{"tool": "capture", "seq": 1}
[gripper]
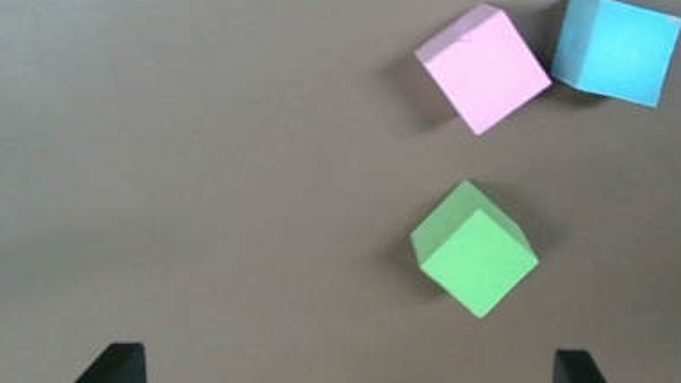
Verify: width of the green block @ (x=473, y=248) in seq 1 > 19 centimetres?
nope

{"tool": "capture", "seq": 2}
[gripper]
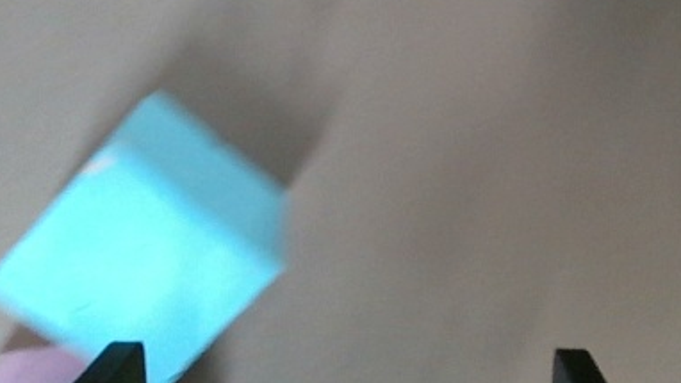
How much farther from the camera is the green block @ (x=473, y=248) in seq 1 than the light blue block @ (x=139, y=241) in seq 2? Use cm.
27.6

